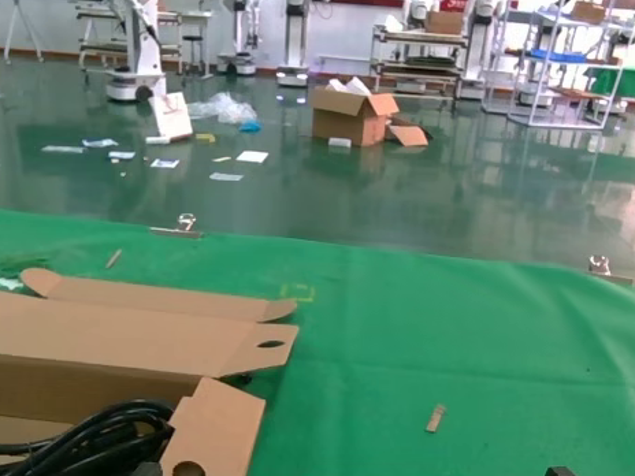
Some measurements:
* **the surface at (34, 193) z-depth:** 9.5 ft
* **camera range to the surface at (268, 107):** 16.2 ft
* **more remote of the surface at (587, 149) and the surface at (370, 458):** the surface at (587, 149)
